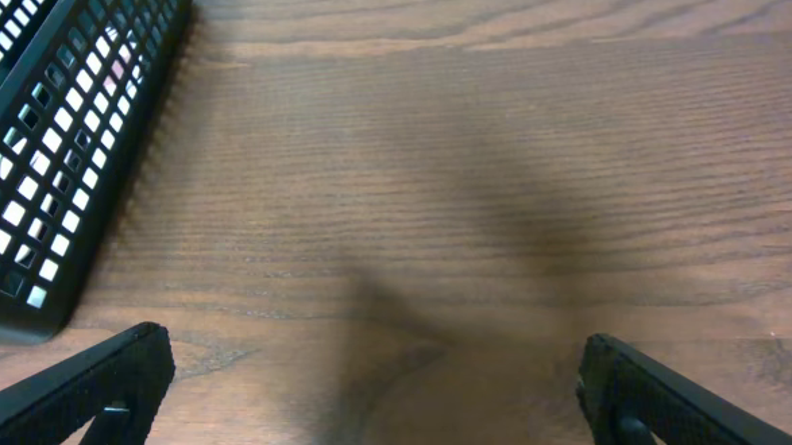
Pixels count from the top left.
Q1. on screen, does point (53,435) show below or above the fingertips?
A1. Point (53,435) appears below the fingertips in the photo.

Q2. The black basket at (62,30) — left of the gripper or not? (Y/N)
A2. Y

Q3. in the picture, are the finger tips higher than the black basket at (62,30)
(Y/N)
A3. N.

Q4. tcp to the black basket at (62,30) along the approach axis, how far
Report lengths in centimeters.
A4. 13.1 centimeters ahead.

